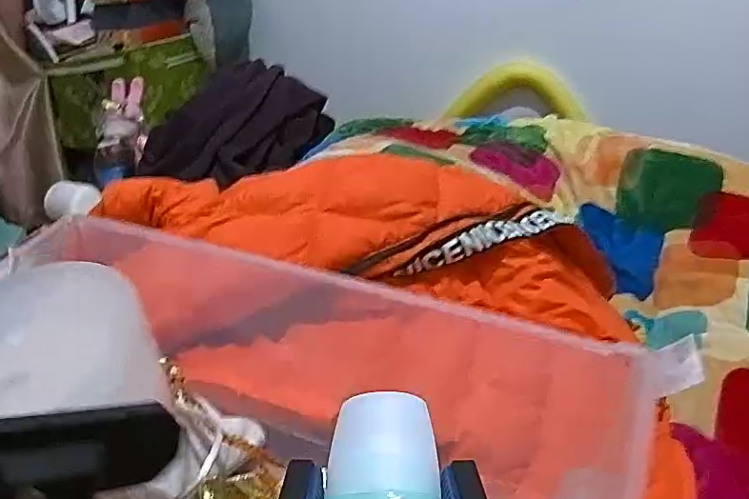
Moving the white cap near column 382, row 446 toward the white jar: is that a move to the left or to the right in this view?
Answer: left
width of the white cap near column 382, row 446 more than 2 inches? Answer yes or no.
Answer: no
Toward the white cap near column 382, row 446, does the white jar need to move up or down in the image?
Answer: down
